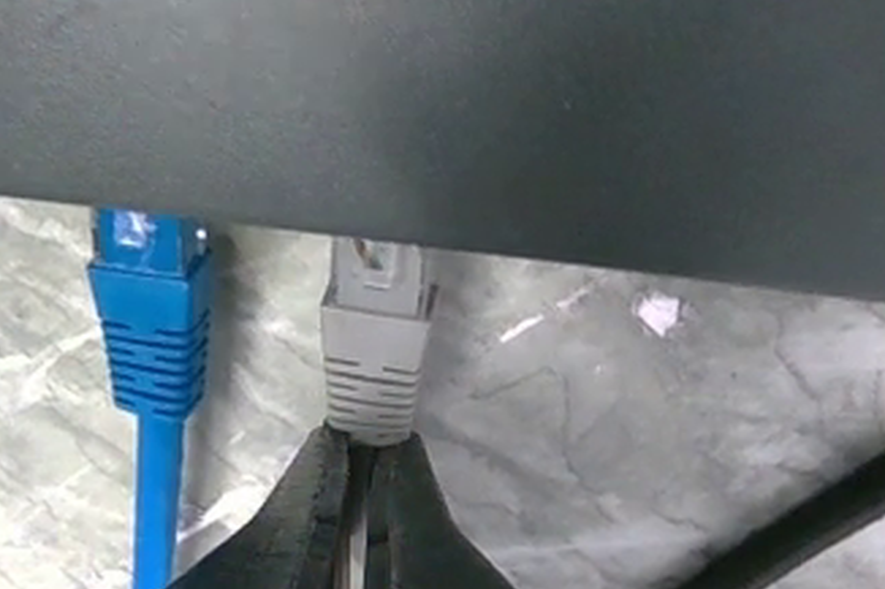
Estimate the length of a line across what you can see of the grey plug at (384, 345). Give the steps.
Physical span: about 1.3 cm
Edges: (322, 335), (424, 352)
Span in the image = sqrt((424 - 322)^2 + (352 - 335)^2) = 103 px
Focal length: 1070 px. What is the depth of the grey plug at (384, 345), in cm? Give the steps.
Distance from the camera = focal length * physical span / span in the image = 1070 * 1.3 / 103 = 13.5 cm
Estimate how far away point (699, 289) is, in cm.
13.5
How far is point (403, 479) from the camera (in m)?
0.12
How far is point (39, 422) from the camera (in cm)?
16.2
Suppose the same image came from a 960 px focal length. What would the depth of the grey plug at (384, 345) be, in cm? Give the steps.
Distance from the camera = focal length * physical span / span in the image = 960 * 1.3 / 103 = 12.1 cm
